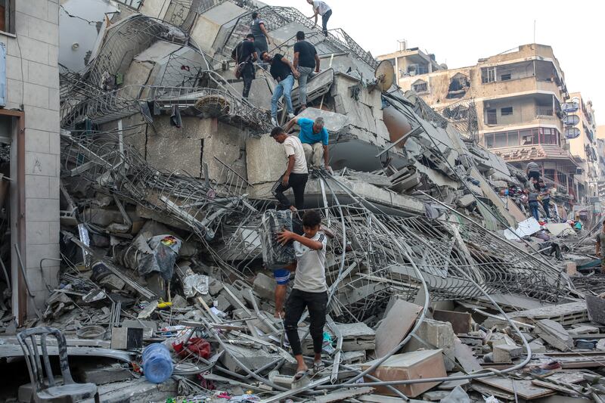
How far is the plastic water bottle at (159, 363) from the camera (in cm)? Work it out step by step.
Edges: (157, 342), (157, 384)
True size ≈ 36.7 cm
Size in the image = 384 - 342 = 42 px
Focal length ≈ 520 px
Depth = focal length * true size / size in the image = 520 * 36.7 / 42 = 454.4 cm
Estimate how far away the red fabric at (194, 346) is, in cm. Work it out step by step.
Edges: (172, 346), (211, 348)
True size ≈ 39.1 cm
Size in the image = sqrt((211 - 172)^2 + (348 - 346)^2) = 39 px
Depth = focal length * true size / size in the image = 520 * 39.1 / 39 = 521.3 cm
